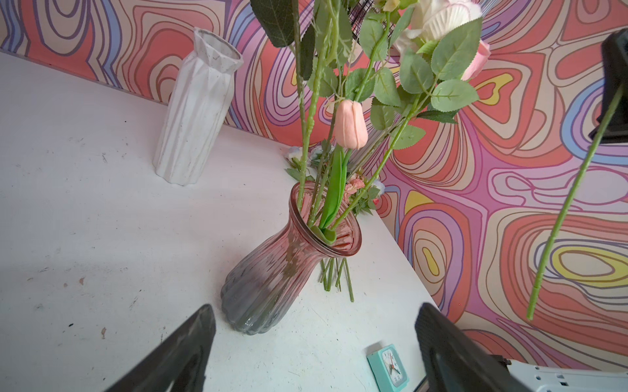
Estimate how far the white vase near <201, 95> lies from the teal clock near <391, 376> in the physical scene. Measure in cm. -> ~53.9 cm
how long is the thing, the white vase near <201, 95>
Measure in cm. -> ~24.4 cm
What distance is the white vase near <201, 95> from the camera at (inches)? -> ~12.6 in
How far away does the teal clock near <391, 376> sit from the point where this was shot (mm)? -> ~393 mm
